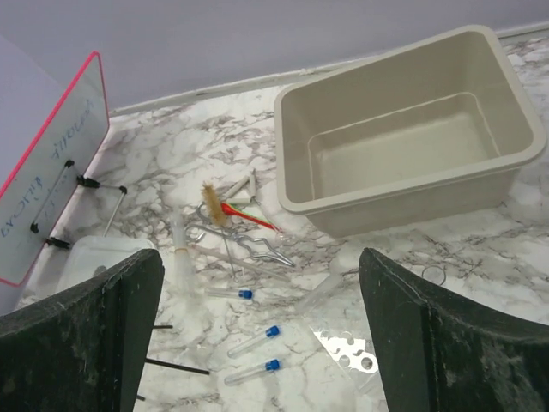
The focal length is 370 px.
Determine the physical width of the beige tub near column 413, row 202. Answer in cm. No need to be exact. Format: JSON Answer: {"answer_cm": 29}
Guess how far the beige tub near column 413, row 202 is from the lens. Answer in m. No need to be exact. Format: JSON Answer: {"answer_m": 0.46}
